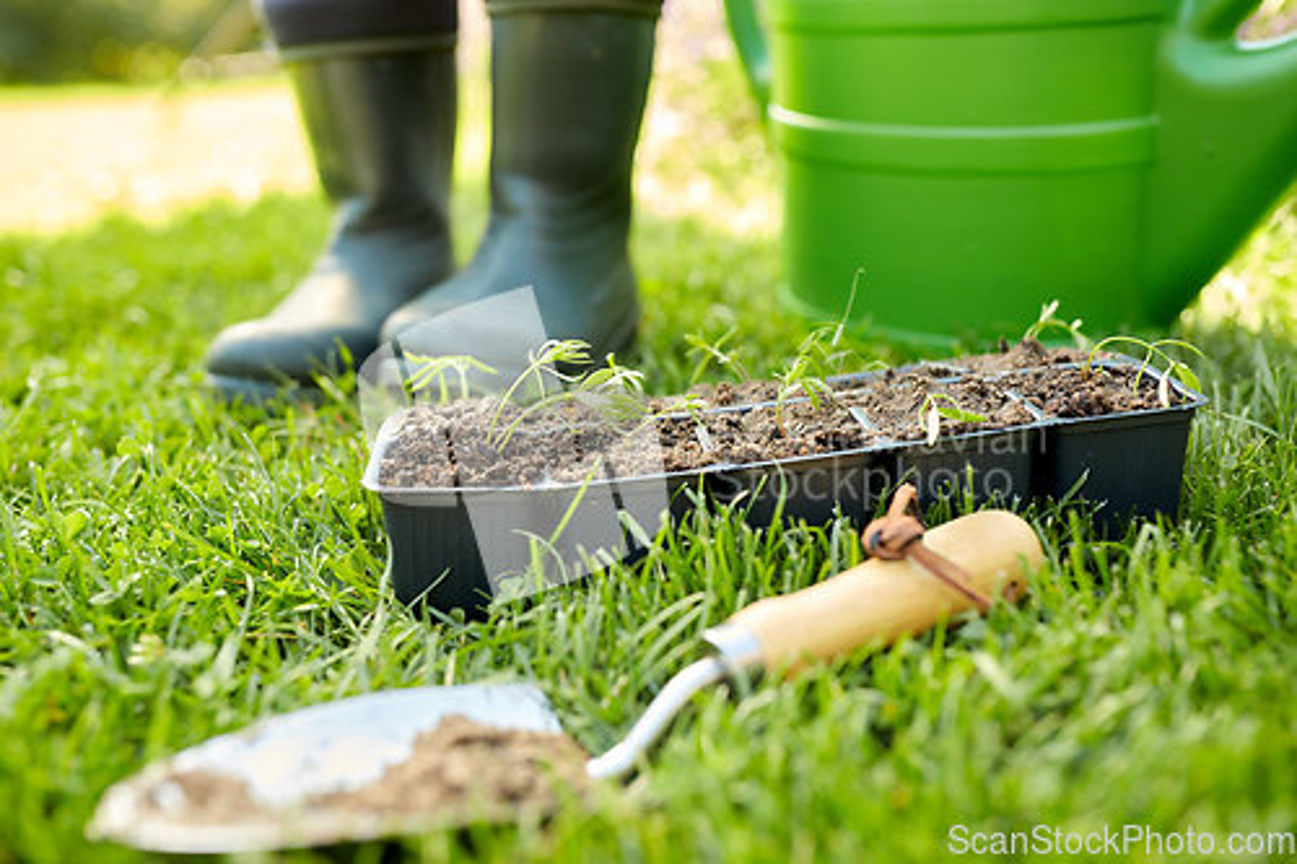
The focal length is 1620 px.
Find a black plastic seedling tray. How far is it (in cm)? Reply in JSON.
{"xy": [808, 486], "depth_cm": 62.6}
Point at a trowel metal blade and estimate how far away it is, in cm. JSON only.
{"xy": [302, 769], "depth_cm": 52.2}
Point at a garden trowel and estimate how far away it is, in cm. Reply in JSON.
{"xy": [408, 714], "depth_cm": 54.6}
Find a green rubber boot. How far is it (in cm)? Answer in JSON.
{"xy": [372, 221], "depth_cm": 92.7}
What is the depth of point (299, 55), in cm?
88.6
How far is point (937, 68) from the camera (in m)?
0.832
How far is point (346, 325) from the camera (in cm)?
87.3
